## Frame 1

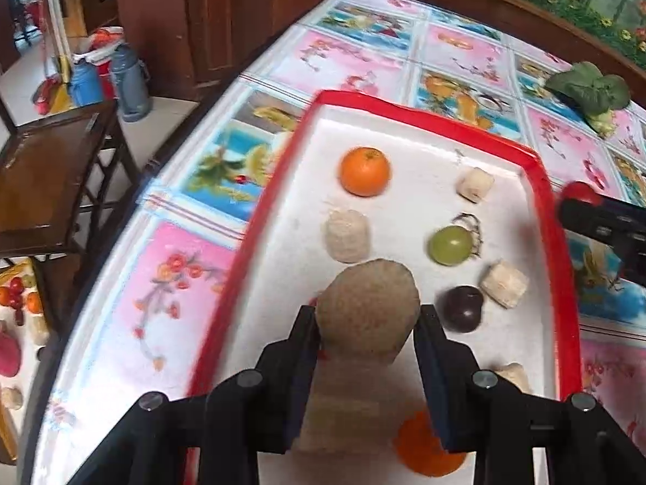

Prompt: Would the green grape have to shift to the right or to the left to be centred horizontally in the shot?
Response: left

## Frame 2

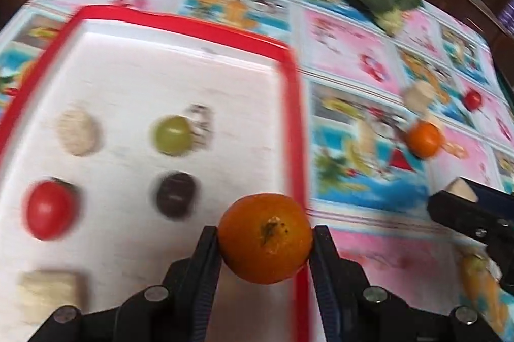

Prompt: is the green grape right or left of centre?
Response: left

